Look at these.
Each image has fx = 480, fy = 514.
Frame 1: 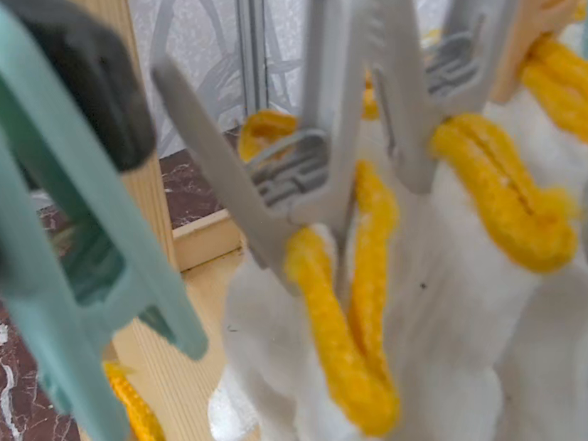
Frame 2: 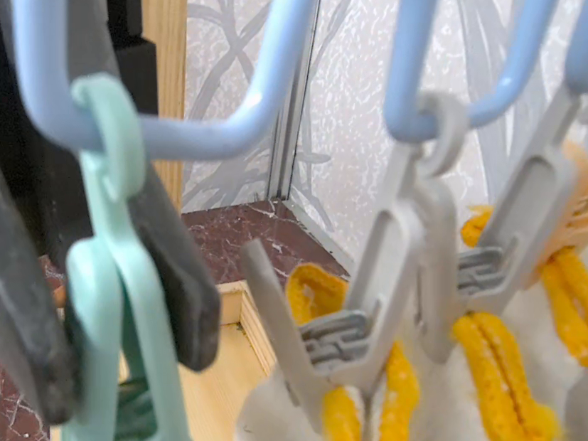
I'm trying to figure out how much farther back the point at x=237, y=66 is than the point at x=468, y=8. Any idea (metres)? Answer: 0.210 metres
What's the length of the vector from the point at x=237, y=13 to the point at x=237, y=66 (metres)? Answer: 0.069 metres
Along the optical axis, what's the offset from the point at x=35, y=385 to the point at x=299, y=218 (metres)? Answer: 0.750 metres
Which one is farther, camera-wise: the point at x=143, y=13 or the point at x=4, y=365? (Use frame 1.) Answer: The point at x=143, y=13
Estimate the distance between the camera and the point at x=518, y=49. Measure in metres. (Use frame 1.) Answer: 0.124 metres
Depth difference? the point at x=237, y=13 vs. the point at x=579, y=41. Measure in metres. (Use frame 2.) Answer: 0.610 metres
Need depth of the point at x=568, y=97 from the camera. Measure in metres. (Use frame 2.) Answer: 0.126 metres
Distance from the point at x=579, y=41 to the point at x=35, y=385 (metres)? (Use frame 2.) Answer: 0.122 metres
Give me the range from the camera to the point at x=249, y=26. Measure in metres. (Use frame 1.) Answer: 0.779 metres
